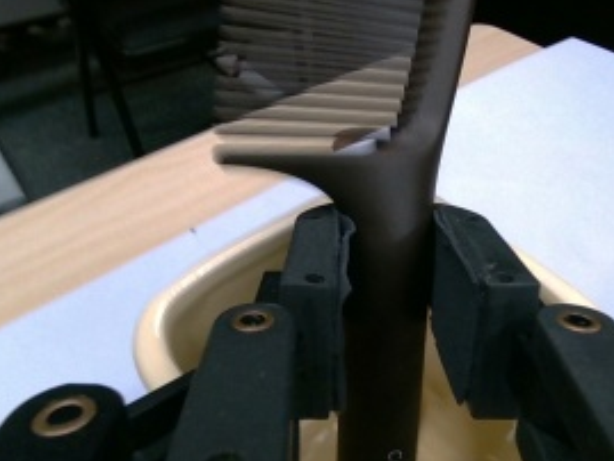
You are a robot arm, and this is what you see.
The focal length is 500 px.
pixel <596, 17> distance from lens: 100 centimetres
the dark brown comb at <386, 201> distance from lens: 10 centimetres
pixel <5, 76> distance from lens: 157 centimetres
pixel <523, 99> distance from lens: 36 centimetres
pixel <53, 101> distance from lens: 149 centimetres
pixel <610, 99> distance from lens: 37 centimetres
